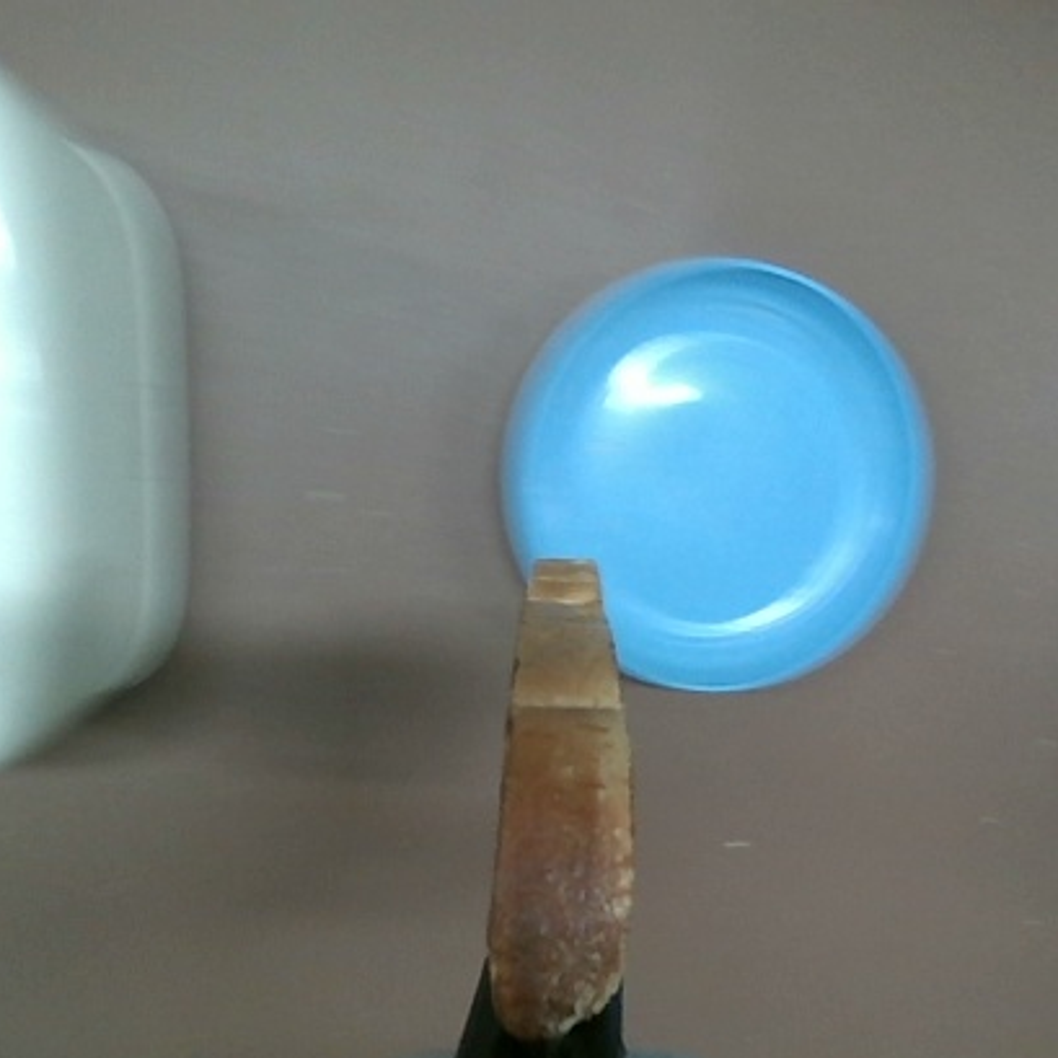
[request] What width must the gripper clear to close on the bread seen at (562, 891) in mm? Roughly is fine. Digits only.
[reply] 16
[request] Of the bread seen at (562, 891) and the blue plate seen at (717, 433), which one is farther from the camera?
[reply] blue plate
